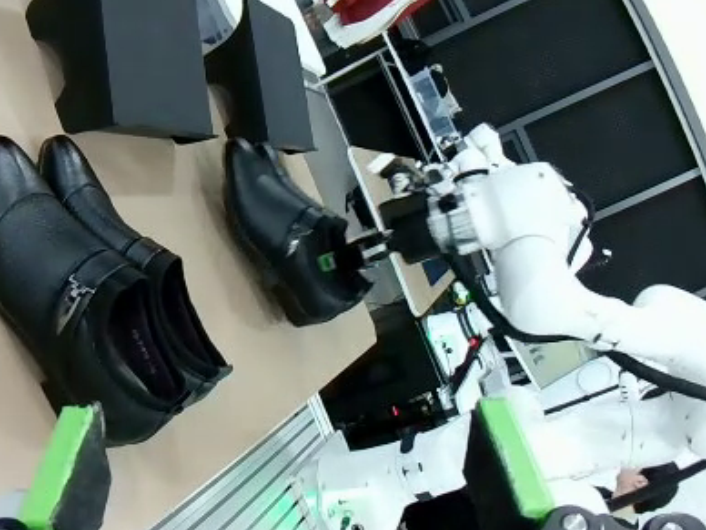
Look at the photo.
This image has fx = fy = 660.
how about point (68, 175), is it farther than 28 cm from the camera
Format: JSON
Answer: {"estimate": true}
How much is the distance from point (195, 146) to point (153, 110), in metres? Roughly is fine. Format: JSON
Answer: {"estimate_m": 0.21}
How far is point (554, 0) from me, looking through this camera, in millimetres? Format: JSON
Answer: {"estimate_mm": 4269}
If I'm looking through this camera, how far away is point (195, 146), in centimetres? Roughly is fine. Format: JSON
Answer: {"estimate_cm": 87}
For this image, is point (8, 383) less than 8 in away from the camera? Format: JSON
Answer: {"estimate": false}
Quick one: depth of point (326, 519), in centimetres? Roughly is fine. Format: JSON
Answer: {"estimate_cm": 104}
